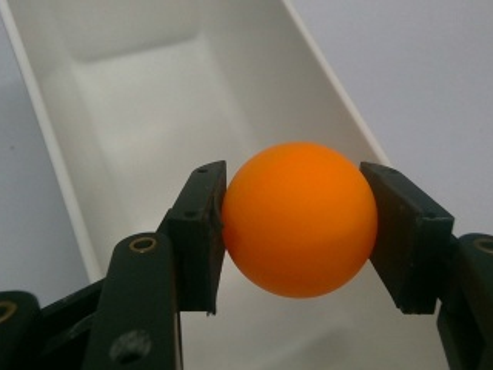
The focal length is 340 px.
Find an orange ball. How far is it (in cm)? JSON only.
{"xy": [298, 204], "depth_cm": 8.3}
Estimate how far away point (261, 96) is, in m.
0.224
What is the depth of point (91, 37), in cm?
20.3
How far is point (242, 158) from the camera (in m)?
0.212
